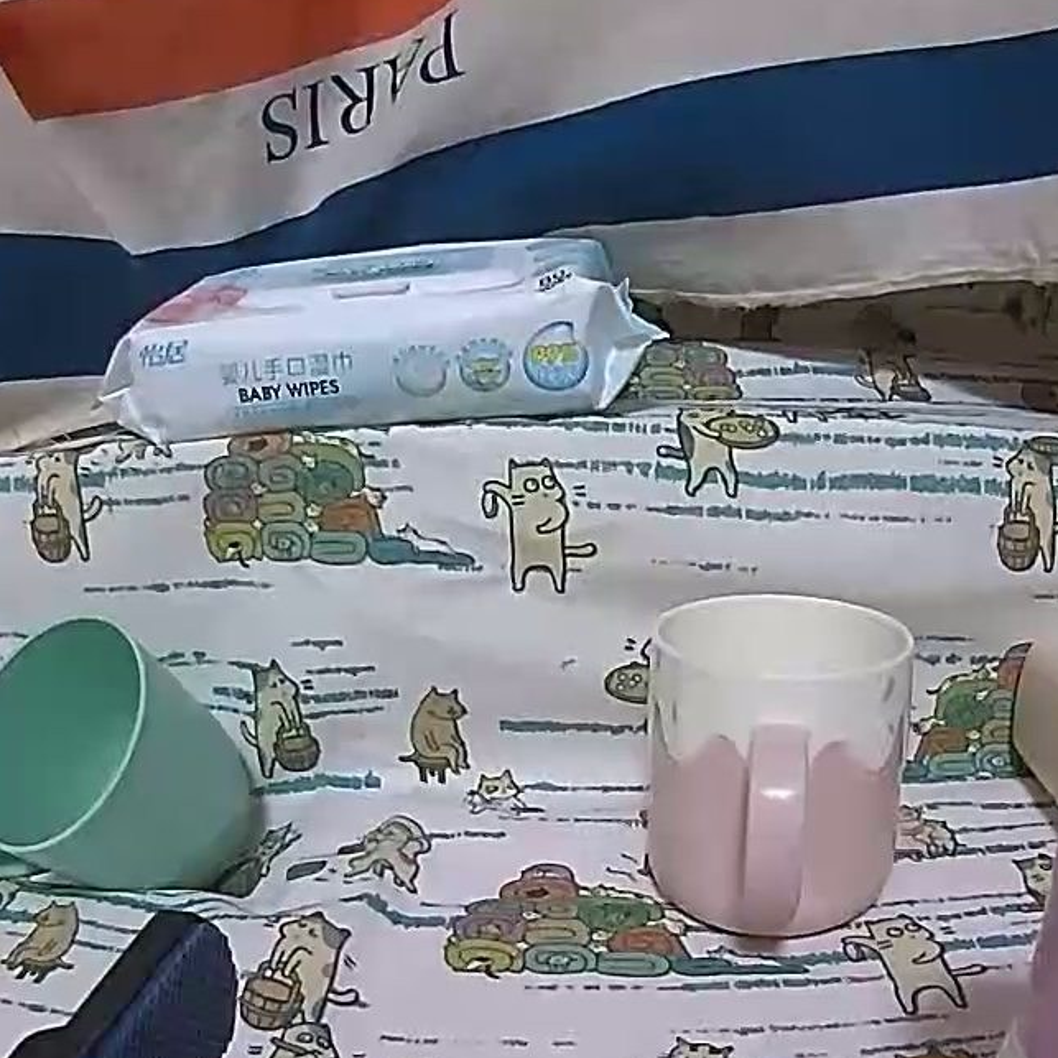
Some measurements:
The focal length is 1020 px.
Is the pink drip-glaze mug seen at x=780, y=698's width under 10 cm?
Yes

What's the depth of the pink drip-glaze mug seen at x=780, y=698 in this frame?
28.6 cm

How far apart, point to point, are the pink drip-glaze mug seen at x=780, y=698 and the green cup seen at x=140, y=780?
21.2 cm

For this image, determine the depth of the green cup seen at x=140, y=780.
30.7 cm

